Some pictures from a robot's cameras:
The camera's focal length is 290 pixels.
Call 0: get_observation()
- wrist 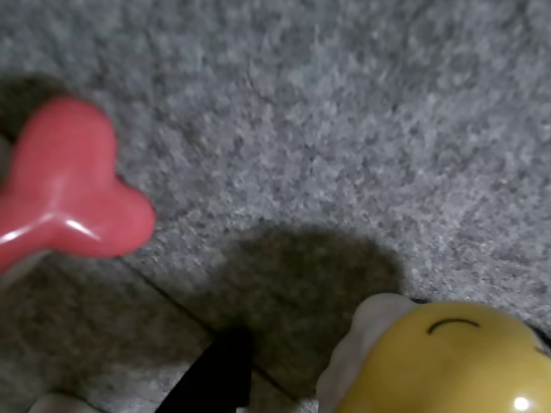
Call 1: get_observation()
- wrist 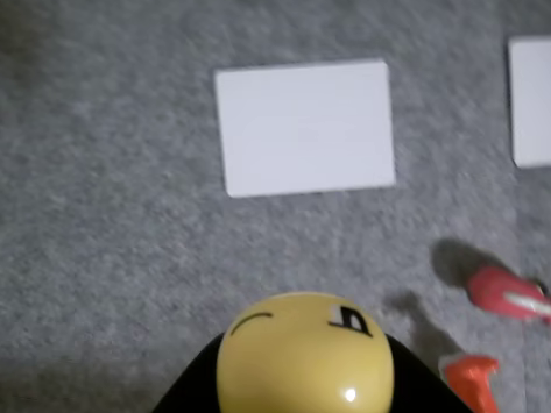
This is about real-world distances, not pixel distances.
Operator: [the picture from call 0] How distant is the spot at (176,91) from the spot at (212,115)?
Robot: ~1.1cm
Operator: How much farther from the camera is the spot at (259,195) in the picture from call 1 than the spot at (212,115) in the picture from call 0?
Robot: 19.7cm
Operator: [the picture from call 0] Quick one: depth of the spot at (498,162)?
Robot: ~8.3cm
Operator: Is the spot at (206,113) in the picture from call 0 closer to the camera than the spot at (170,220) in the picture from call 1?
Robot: Yes
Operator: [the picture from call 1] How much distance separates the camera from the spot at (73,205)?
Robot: ~28.5cm
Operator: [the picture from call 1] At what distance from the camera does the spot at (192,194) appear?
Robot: ~28.3cm
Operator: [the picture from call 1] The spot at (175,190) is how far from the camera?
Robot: ~28.3cm
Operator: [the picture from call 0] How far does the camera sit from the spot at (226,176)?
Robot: ~8.9cm
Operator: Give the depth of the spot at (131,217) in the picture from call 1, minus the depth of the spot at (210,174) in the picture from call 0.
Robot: 19.5cm
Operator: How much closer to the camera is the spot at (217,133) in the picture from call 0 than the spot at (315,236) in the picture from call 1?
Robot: 19.4cm
